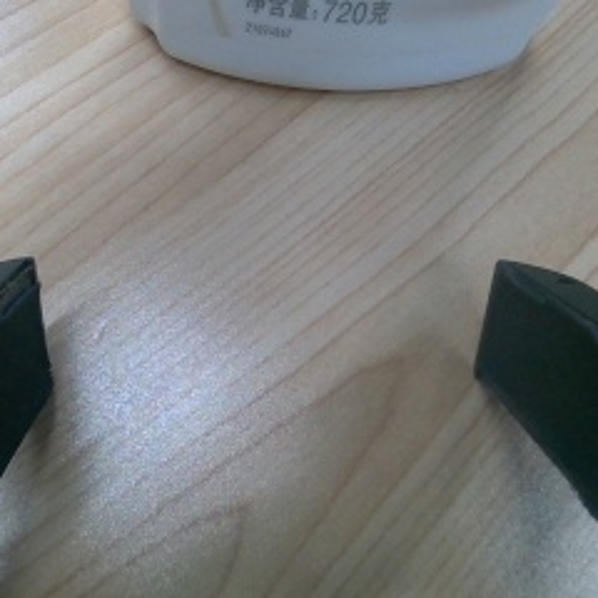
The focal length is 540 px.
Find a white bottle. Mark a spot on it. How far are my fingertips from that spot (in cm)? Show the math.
Where the fingertips would meet: pixel (277, 308), depth ≈ 11.2 cm
White bottle: pixel (322, 43), depth ≈ 11.8 cm
Forward = object depth - fingertip depth = 11.8 - 11.2 = 0.6 cm
Right of the fingertips ≈ 1.0 cm
Down from the fingertips ≈ -5.8 cm
Distance = sqrt(forward^2 + right^2 + down^2) = sqrt(0.6^2 + 1.0^2 + (-5.8)^2) = 5.9 cm
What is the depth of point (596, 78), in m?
0.14
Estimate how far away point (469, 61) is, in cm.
12.9
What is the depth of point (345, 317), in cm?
10.8
